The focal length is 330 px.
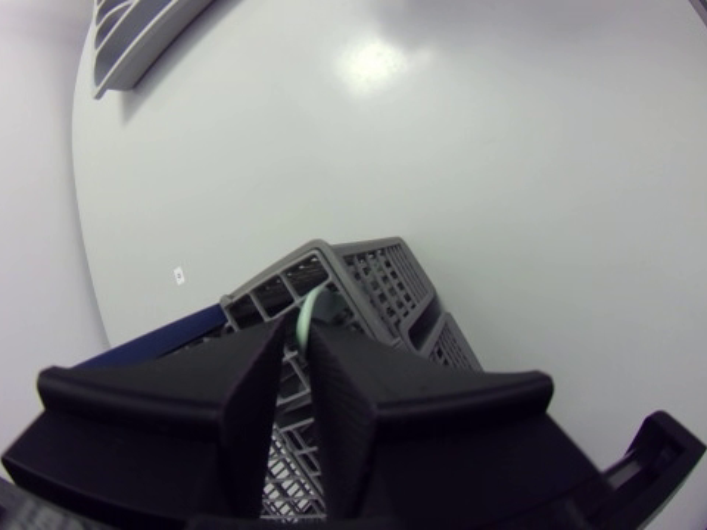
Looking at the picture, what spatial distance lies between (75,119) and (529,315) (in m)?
0.769

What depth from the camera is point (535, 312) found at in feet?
0.669

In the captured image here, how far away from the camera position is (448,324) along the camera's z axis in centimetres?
20.7

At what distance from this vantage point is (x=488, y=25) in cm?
18.4

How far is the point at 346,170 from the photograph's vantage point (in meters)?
0.245

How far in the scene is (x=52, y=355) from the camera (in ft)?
1.154

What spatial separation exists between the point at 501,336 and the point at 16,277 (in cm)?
63.9

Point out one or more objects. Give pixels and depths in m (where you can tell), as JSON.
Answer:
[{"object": "basket", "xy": [383, 280], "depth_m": 0.166}, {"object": "pale green cutlery handle", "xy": [308, 312]}]

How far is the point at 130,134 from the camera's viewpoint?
13.97 inches

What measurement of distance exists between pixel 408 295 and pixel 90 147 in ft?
1.854

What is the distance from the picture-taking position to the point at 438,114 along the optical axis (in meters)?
0.212

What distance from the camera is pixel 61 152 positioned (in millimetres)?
445

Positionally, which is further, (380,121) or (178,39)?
(178,39)

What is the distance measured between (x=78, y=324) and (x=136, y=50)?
1.453 ft

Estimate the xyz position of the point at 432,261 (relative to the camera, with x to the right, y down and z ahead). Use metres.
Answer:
(0.055, -0.002, 0.228)

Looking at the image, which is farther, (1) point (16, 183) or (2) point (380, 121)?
(1) point (16, 183)

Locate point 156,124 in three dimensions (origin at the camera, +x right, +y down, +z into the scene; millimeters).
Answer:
(-235, -171, 328)

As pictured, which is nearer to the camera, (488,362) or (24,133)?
(488,362)
